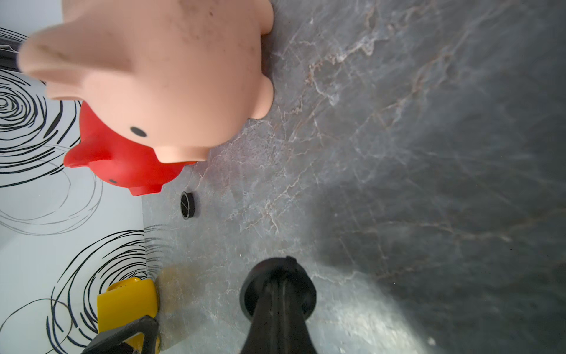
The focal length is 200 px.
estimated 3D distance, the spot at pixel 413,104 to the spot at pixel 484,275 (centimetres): 6.1
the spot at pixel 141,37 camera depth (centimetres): 7.9
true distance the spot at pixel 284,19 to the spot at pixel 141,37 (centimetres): 8.8
